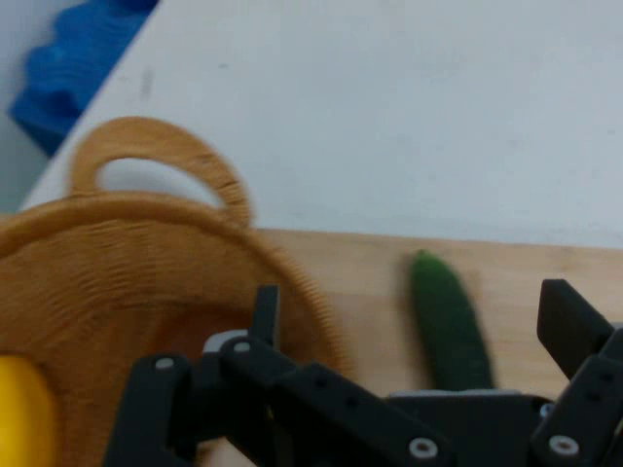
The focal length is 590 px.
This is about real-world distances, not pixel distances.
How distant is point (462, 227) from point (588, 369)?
31.2 centimetres

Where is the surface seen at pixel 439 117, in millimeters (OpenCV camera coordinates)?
(99, -90, 459)

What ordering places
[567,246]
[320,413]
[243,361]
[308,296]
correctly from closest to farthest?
1. [320,413]
2. [243,361]
3. [308,296]
4. [567,246]

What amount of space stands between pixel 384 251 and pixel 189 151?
14.7 centimetres

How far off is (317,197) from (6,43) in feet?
1.116

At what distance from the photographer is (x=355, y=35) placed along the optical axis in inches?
19.39

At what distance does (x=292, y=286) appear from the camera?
344 mm

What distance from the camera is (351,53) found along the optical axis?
0.485 meters

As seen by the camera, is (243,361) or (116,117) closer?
(243,361)

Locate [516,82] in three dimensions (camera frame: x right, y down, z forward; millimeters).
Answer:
(161, -119, 469)

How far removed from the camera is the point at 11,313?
364 mm

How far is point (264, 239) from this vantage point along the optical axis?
0.349 metres

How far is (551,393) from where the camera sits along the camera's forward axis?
0.363 meters

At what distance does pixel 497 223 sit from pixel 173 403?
346 millimetres

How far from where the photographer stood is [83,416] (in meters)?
0.361

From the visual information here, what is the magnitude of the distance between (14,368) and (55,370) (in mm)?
38

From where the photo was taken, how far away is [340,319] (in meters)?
0.386

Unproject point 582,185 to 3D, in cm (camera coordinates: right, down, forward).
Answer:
(19.6, -3.4, 43.1)

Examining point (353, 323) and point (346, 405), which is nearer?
point (346, 405)

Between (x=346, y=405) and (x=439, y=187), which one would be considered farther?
(x=439, y=187)

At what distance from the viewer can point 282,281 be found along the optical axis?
0.348 m

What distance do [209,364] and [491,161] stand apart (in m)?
0.350

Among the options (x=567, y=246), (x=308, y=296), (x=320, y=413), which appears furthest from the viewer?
(x=567, y=246)
